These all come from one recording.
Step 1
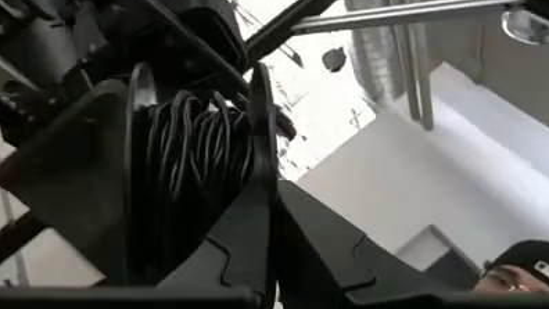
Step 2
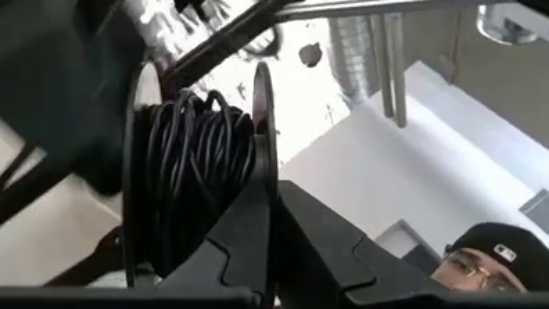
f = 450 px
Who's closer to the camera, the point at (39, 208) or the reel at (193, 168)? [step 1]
The reel at (193, 168), by the look of it.
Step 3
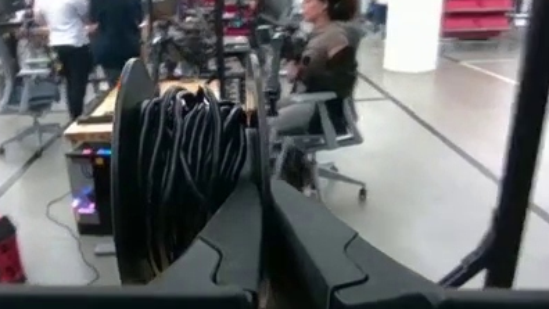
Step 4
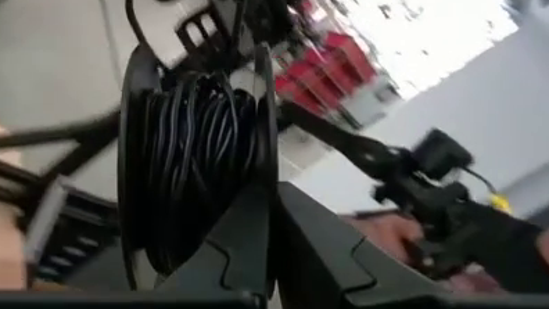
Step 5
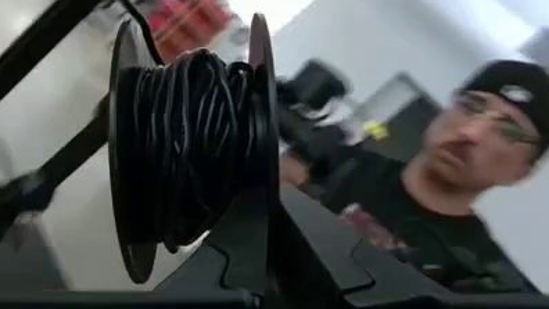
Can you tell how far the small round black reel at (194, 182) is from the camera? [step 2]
Roughly 11.1 cm.
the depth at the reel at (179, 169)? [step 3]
The depth is 11.3 cm.
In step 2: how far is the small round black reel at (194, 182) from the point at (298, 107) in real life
roughly 409.0 cm
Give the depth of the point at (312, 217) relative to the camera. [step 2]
About 8.4 cm from the camera.
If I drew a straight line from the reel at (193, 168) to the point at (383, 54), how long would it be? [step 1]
It's about 383.9 cm.
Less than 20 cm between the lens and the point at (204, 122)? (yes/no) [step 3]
yes
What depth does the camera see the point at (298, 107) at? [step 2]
That's 417.0 cm.
